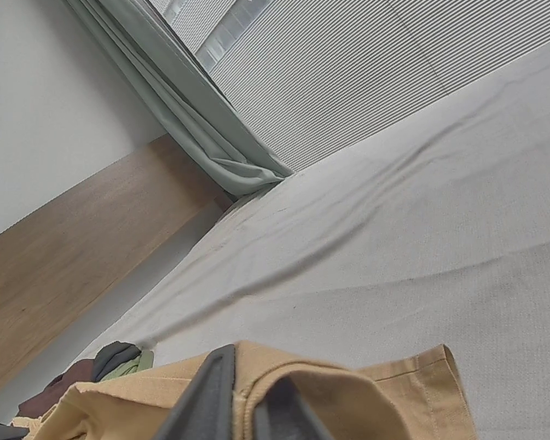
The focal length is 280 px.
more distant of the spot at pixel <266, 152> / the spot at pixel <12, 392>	spot at pixel <266, 152>
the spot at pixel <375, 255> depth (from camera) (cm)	35
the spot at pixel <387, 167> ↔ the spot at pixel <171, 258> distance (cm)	88
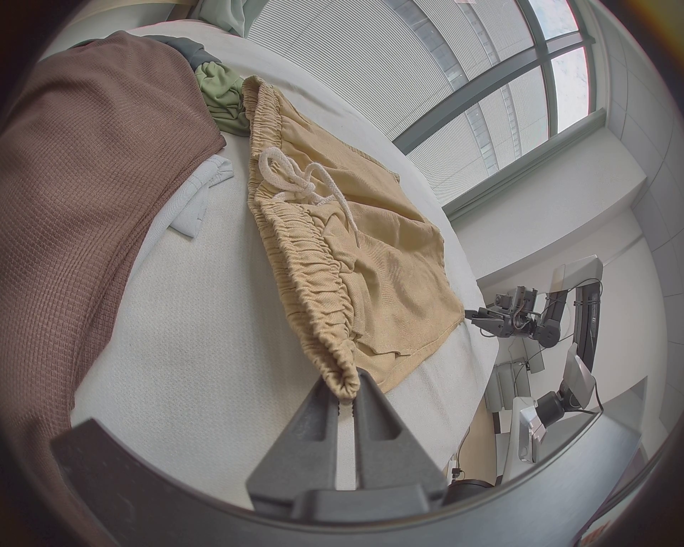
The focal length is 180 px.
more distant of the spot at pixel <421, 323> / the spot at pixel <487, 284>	spot at pixel <487, 284>
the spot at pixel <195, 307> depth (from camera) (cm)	9
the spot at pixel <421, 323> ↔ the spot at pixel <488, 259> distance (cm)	200
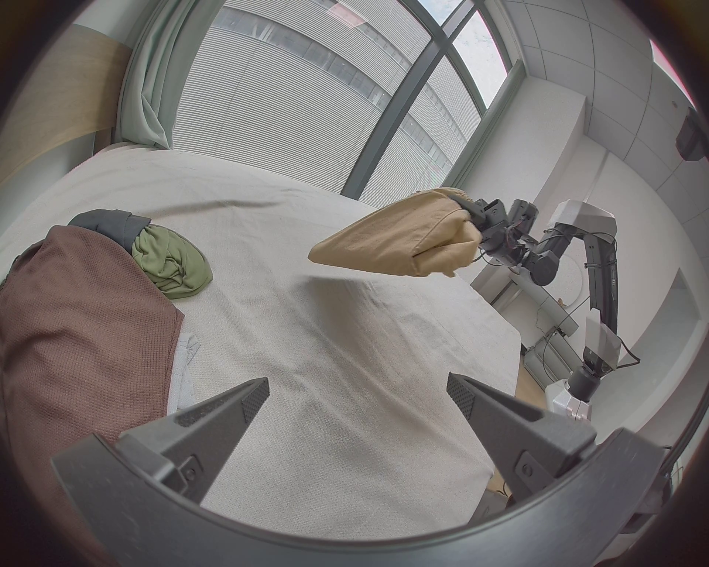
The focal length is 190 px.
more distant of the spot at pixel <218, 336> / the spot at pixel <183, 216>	spot at pixel <183, 216>
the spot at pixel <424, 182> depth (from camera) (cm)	170
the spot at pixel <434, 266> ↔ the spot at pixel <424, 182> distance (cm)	190
